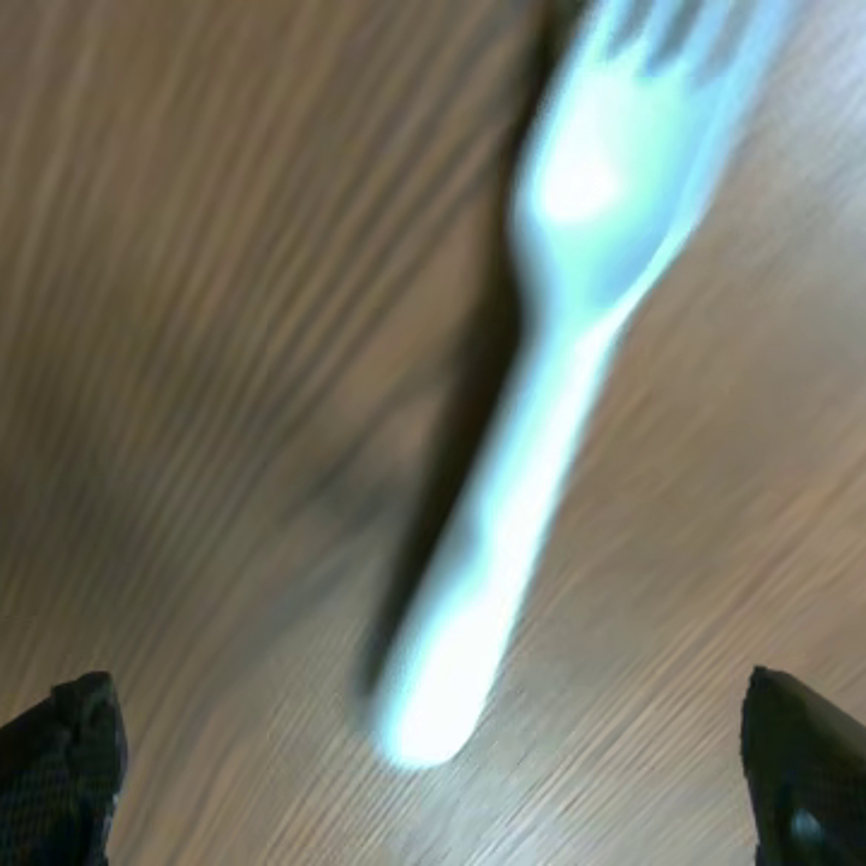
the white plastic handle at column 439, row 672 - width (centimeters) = 1.7
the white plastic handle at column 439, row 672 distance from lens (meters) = 0.147
